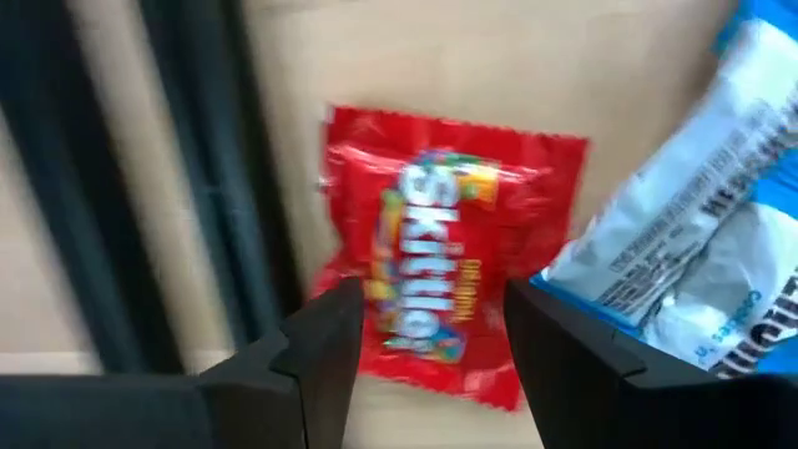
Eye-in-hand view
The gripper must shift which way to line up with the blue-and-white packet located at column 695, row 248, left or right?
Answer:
right
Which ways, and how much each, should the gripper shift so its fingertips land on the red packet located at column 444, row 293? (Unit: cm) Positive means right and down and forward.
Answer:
0.2, 0.0, 0.2
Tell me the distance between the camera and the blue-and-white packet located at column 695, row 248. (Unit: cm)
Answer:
9.7
